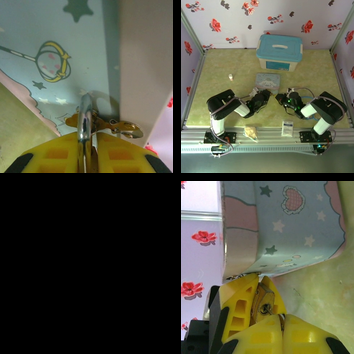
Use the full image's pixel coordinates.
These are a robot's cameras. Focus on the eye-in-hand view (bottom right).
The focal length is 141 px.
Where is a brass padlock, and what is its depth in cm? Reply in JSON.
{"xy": [266, 298], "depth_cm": 11.1}
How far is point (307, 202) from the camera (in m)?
0.08
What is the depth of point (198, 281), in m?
0.68
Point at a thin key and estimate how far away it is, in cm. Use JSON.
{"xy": [268, 309], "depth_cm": 11.4}
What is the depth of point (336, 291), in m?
0.11
